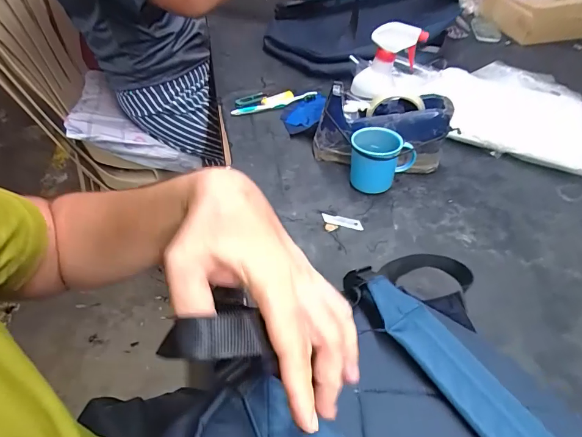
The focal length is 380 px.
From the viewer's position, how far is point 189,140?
93.9cm

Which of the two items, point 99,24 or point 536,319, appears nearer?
point 536,319

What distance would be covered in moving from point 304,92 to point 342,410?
0.637 meters

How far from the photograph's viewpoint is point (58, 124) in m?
0.945

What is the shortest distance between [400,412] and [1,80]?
1.060 m

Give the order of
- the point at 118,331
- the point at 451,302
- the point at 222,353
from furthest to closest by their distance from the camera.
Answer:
the point at 118,331
the point at 451,302
the point at 222,353

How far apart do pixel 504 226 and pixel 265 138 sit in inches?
17.00

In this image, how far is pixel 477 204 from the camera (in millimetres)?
594

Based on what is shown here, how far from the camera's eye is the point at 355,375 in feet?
0.916

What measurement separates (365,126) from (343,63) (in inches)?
11.82

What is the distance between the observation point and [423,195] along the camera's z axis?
60.8 cm

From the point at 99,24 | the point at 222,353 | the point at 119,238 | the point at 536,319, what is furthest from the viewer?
the point at 99,24

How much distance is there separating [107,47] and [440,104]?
0.713m

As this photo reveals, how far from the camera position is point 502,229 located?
561mm

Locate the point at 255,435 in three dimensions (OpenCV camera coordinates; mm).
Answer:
(-28, 173, 300)

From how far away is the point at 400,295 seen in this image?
385 mm

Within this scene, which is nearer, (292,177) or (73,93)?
(292,177)

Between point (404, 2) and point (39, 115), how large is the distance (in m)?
0.963

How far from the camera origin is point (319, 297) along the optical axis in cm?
25.8

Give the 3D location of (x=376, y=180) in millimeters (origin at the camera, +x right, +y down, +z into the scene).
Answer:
(132, -59, 579)

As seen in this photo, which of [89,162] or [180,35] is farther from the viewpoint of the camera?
[89,162]

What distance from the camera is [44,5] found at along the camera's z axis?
101.1 cm

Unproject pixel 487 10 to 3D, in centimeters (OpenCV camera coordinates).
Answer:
(55.5, -58.8, 106.5)
